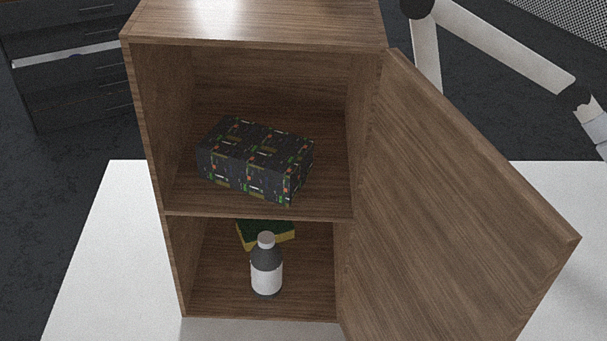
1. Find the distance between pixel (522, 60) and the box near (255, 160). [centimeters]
62.7
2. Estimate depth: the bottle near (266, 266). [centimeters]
83.8
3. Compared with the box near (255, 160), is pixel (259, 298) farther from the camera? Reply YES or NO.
YES.
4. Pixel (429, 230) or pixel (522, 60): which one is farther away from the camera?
pixel (522, 60)
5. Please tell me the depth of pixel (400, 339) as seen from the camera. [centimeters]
62.5
